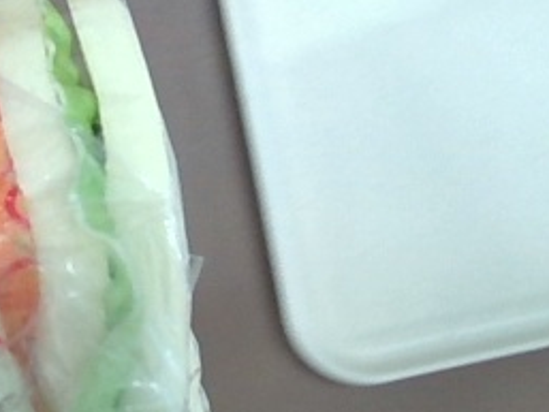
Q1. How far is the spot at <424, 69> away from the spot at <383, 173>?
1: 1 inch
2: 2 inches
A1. 2

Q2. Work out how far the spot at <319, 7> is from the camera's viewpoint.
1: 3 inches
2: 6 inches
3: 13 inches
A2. 3

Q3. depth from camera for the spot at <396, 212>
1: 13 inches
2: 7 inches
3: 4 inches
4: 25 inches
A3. 1

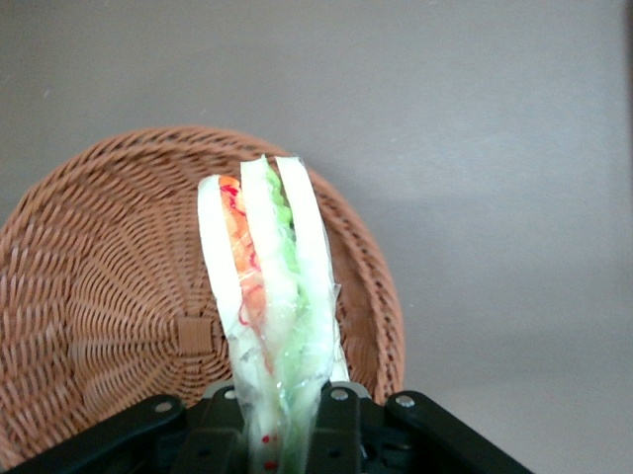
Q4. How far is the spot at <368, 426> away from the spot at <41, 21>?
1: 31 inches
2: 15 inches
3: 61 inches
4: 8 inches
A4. 2

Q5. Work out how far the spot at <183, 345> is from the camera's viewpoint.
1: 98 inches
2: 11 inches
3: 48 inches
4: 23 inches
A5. 2

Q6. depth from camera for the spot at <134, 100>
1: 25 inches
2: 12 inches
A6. 2

